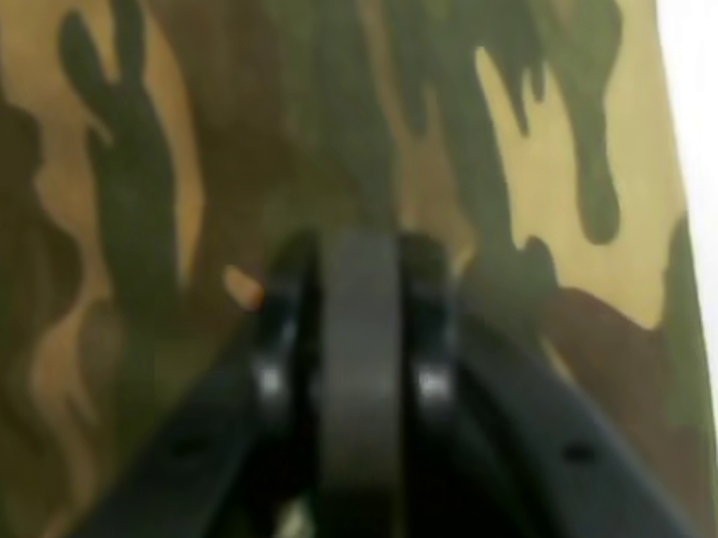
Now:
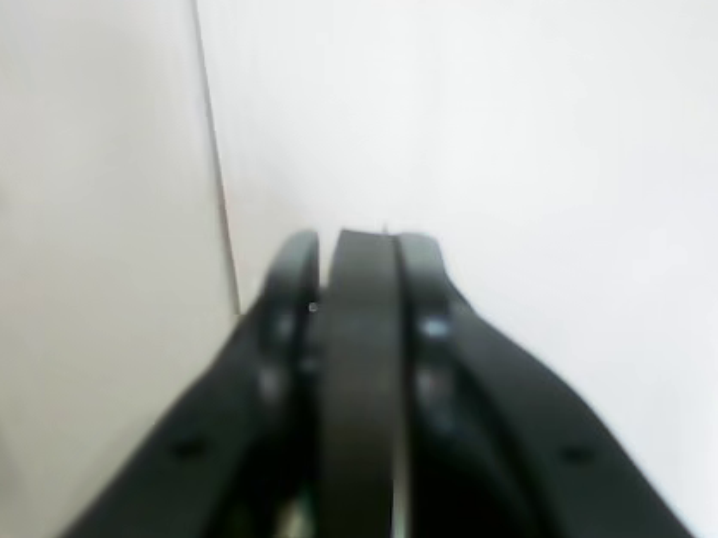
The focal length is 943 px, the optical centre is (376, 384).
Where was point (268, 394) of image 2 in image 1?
on the gripper
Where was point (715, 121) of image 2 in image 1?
out of view
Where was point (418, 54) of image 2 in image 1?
out of view
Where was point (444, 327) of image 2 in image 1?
on the gripper
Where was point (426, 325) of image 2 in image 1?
on the gripper
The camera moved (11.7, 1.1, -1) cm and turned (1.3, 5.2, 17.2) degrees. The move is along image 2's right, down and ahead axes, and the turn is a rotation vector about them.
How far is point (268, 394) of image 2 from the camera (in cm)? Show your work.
Same point in image 1: it moves with the camera, so can't triangulate
Depth by eye ≈ 9.1 cm
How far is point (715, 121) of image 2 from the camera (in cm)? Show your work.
Same point in image 1: out of view, so can't triangulate
Depth by eye ≈ 17.1 cm
